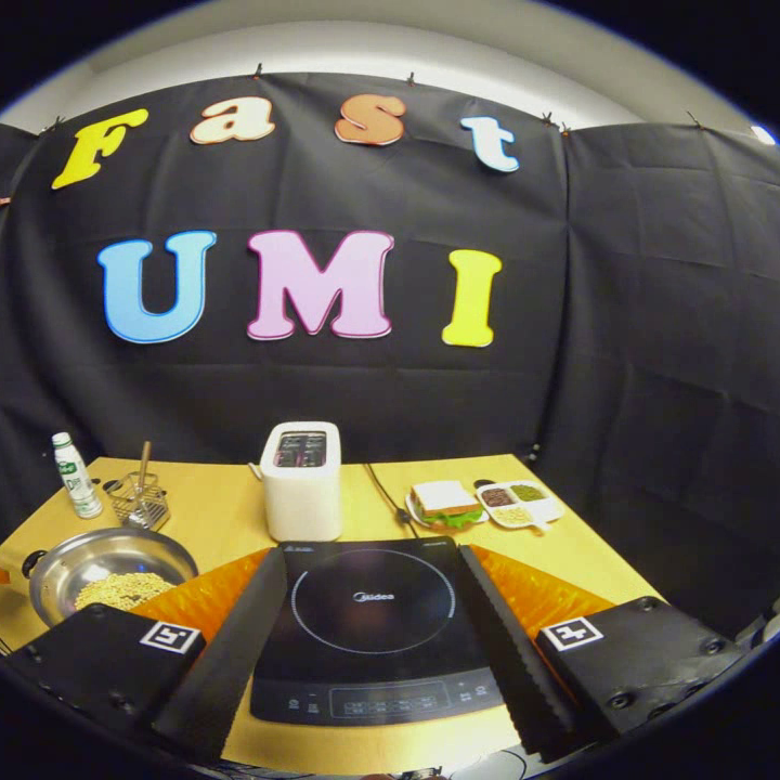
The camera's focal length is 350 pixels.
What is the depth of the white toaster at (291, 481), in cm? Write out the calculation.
True size ≈ 11.7 cm
Edges: (262, 482), (339, 481)
Apparent size = √((339 - 262)² + (482 - 481)²) = 77 px
Depth = focal length · true size / apparent size = 350 · 11.7 / 77 = 53.2 cm
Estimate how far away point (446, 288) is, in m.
0.88
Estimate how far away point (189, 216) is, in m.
0.68
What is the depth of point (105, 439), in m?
0.79
